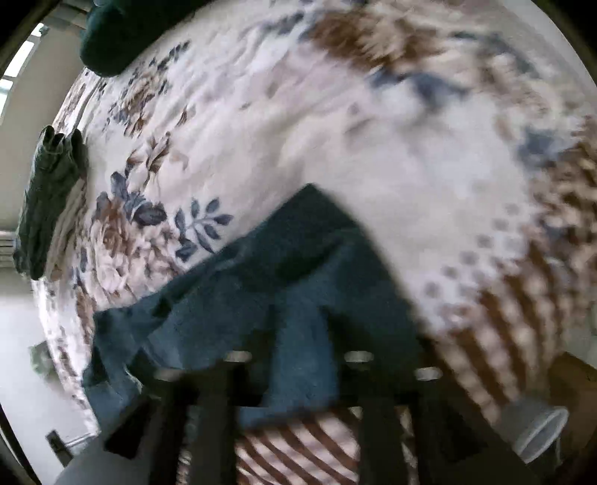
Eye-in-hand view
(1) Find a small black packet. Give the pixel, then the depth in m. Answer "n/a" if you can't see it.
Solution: n/a
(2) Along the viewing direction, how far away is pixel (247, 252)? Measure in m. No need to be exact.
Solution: It's roughly 0.12 metres from the lens.
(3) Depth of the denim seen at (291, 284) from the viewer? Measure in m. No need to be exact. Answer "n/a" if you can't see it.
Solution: Estimated at 0.12 metres.
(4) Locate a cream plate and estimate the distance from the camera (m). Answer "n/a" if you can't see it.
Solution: n/a
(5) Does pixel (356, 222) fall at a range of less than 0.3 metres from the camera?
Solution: yes
